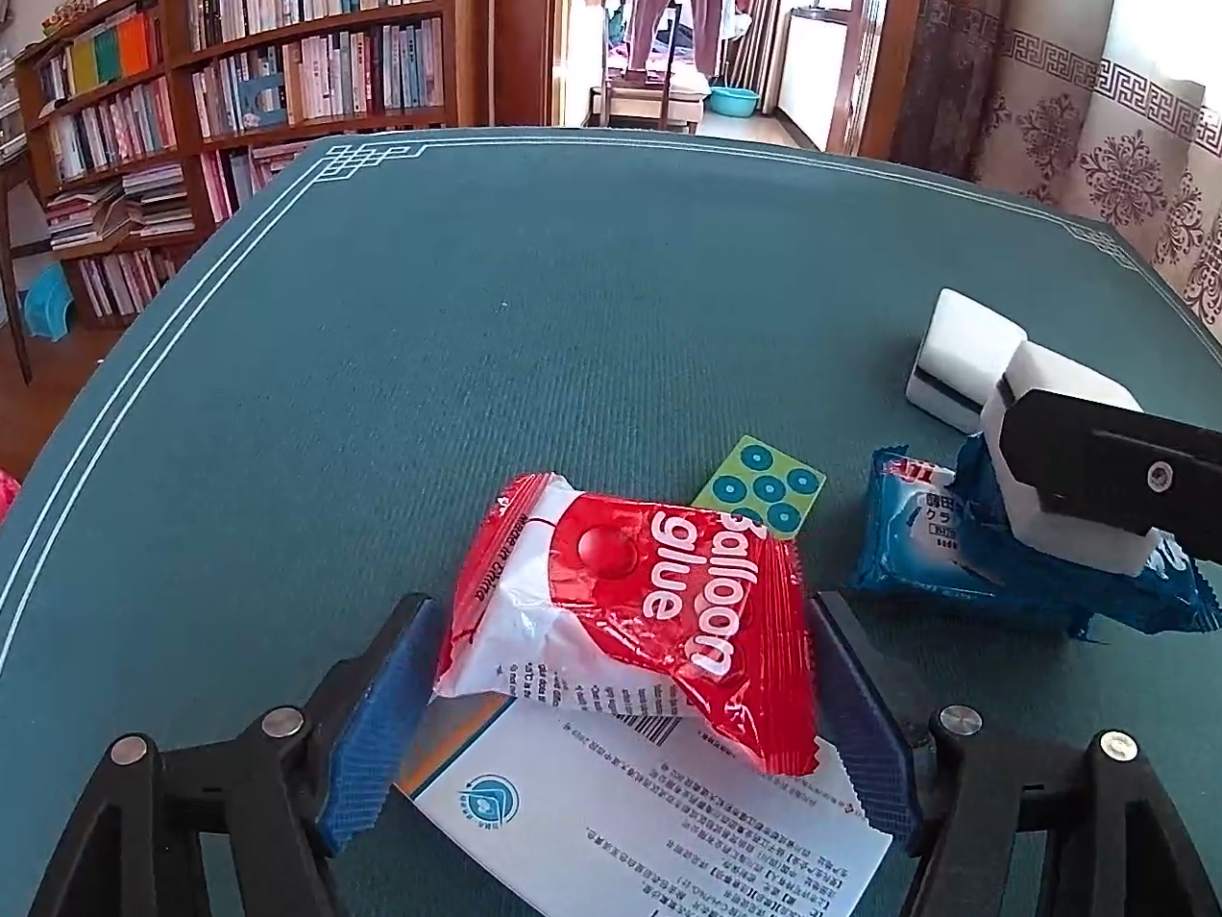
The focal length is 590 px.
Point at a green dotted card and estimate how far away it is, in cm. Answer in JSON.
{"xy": [763, 485], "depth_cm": 16.4}
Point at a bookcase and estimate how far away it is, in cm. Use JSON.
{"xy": [181, 94], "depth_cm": 99.9}
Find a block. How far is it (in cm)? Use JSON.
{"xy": [965, 351], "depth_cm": 19.7}
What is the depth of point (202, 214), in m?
1.223
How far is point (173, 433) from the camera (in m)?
0.181
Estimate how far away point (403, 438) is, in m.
0.187
